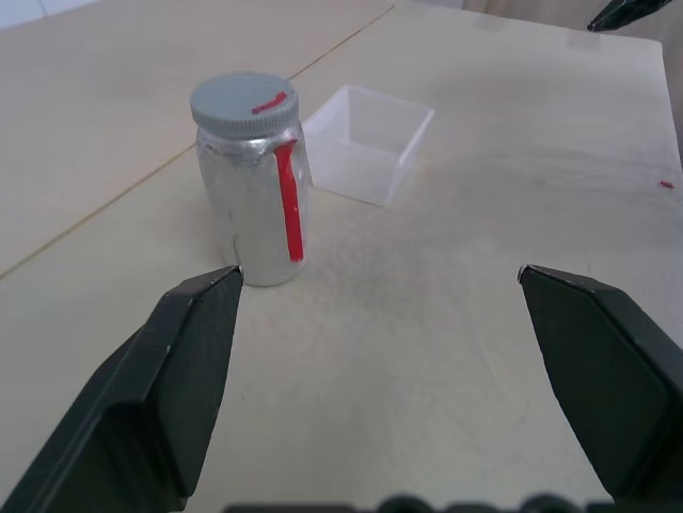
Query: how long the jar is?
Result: 11.4cm
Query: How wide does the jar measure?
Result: 5.3cm
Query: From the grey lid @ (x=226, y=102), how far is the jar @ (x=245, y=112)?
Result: 1.3cm
